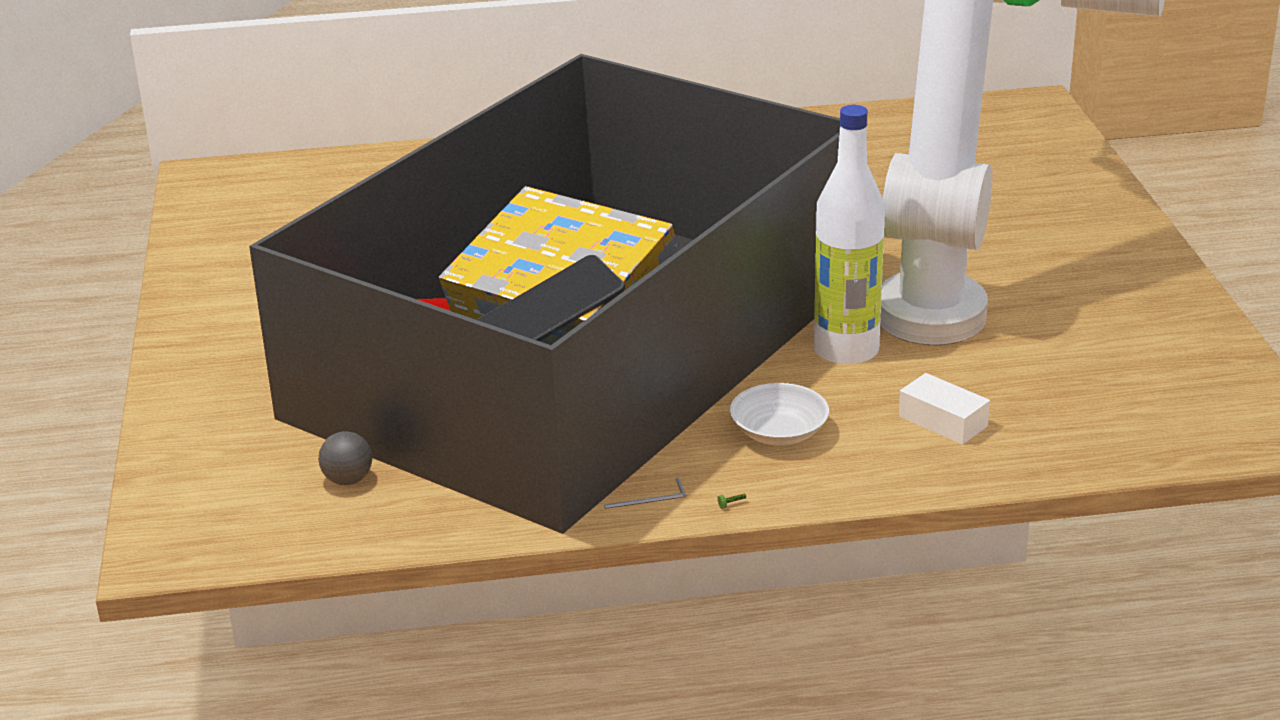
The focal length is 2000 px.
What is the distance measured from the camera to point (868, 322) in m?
2.28

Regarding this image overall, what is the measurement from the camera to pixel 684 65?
284.6 cm

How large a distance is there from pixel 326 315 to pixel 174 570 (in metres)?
0.31

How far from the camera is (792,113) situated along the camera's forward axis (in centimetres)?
238.0

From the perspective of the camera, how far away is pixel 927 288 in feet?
7.61

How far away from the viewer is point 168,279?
8.256ft

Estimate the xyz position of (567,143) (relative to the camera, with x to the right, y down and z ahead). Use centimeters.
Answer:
(-9.3, -27.7, 255.8)

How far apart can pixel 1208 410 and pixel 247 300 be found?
114.7 centimetres

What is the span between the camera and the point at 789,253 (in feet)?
7.50

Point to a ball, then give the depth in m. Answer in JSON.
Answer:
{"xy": [345, 458], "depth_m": 2.087}

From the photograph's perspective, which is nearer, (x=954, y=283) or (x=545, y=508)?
(x=545, y=508)

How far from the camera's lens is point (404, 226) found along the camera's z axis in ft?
7.62

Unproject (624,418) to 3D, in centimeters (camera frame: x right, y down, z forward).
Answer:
(-1.6, 6.1, 207.7)

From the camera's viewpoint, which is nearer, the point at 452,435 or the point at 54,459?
the point at 452,435

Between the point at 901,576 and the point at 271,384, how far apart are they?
1488mm

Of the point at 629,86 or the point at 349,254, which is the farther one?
the point at 629,86

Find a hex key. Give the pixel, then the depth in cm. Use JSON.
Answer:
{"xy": [650, 499], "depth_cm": 207.9}

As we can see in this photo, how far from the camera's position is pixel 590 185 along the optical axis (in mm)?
2622

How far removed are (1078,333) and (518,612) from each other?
1.28 metres
